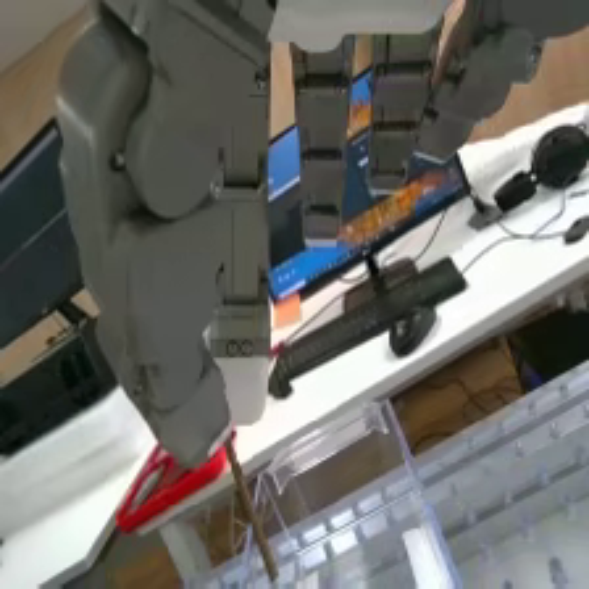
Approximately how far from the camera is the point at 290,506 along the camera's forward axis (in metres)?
0.272

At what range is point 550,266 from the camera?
575mm

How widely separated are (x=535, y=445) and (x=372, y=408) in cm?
11.4

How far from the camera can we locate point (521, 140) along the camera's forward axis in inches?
36.70

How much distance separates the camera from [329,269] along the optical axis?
3.146 feet

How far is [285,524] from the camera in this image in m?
0.273

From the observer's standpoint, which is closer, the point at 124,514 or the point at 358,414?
the point at 358,414

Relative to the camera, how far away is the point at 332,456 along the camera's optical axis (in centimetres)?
27.3

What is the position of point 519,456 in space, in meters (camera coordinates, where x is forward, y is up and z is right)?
(0.250, -0.086, 0.154)

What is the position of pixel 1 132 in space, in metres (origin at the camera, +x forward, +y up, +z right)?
(2.909, 0.985, -2.416)

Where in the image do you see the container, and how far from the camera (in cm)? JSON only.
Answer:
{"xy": [324, 443], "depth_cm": 27.2}

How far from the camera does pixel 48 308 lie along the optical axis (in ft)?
3.434

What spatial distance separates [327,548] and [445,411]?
164.7cm

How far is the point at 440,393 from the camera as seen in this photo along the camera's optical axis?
1.849 meters

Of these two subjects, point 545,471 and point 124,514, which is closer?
point 545,471

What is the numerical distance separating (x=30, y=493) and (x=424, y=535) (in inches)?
42.68

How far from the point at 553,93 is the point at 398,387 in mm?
2631
